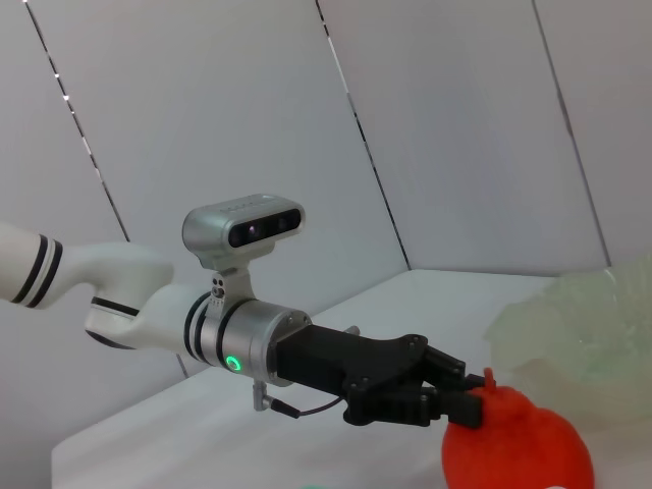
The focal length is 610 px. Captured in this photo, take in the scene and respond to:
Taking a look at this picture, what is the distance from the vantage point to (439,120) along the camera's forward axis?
2.758 ft

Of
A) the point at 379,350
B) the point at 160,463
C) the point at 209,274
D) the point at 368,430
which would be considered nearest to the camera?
the point at 379,350

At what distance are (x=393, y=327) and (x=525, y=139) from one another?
0.919ft

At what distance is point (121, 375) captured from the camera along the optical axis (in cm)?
87.4

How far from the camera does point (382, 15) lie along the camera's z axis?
0.856 metres

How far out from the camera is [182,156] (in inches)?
35.44

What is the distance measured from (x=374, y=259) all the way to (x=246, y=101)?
33.0cm

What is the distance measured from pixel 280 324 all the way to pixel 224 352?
49 millimetres

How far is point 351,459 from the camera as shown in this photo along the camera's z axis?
0.501 metres

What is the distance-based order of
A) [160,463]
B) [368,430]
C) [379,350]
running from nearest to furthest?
[379,350] → [368,430] → [160,463]

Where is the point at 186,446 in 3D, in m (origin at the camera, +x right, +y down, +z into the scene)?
(-0.154, 0.212, 0.657)

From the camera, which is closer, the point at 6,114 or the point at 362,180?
the point at 6,114

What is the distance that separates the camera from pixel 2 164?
0.806 meters

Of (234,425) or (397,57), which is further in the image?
(397,57)

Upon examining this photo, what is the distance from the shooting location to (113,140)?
0.861m

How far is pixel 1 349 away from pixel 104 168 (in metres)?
0.273

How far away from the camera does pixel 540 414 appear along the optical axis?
1.141 feet

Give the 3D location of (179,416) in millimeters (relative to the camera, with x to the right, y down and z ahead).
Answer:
(-186, 207, 754)

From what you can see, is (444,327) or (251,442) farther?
(444,327)

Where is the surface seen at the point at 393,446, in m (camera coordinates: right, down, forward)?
(0.049, 0.161, 0.497)

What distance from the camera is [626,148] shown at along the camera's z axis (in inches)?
24.23

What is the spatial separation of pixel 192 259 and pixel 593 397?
64.3 centimetres

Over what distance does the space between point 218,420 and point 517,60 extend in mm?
521
